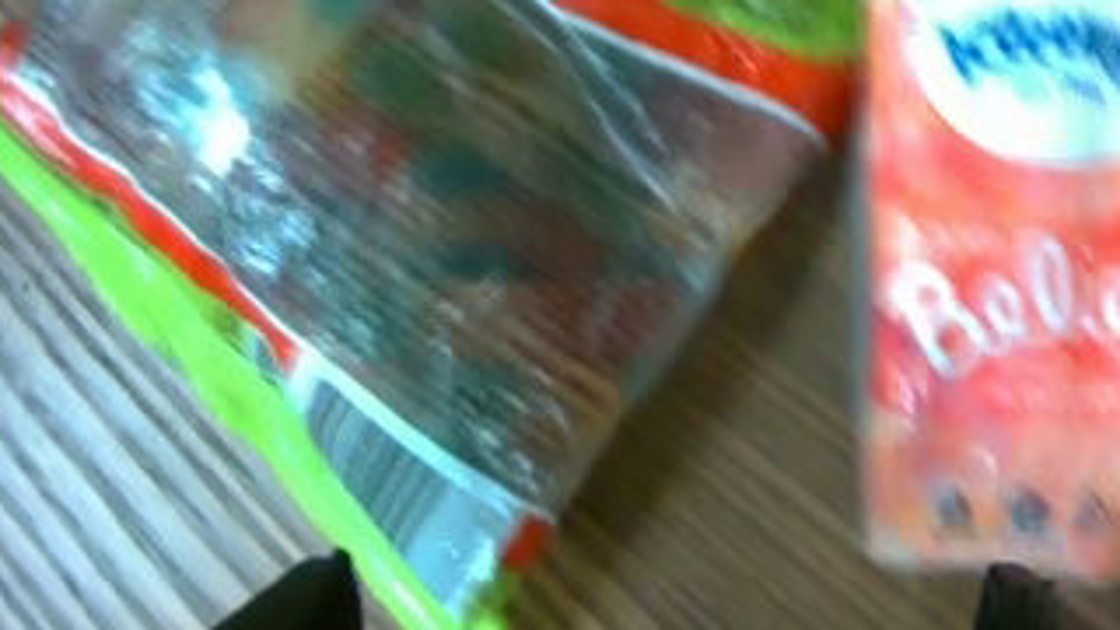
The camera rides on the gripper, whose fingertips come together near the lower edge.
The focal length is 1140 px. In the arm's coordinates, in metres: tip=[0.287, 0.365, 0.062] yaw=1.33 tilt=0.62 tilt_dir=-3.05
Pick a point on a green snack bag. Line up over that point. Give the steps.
Green snack bag: at (407, 103)
Where the gripper would land: (777, 514)
Offset right in the image ≈ -0.049 m
Offset up in the image ≈ 0.057 m
Image right, in the arm's axes = (cos(yaw), sin(yaw)) = (cos(1.33), sin(1.33)) = (0.238, 0.971)
Image up, in the arm's axes = (-sin(yaw), cos(yaw)) = (-0.971, 0.238)
Move = offset right × image right + offset up × image up = -0.049 × (0.238, 0.971) + 0.057 × (-0.971, 0.238) = (-0.067, -0.034) m
New position = tip + move = (0.287, 0.365) + (-0.067, -0.034) = (0.220, 0.331) m
Distance to move = √((-0.067)² + (-0.034)²) = 0.075 m
Lined up before moving (within 0.02 m)? 0.075 ≥ 0.02, so no
